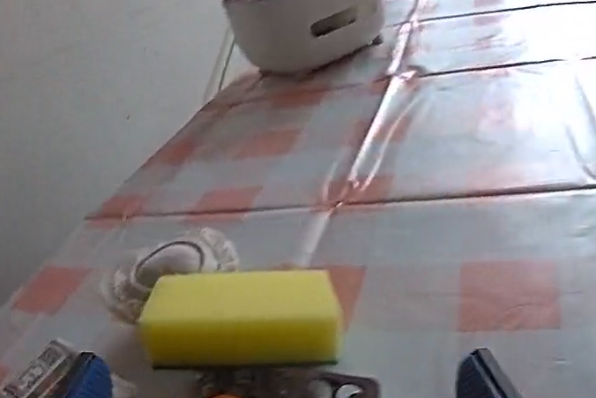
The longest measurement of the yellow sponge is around 9.2 cm.
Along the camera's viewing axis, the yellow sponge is 24.0 cm out.
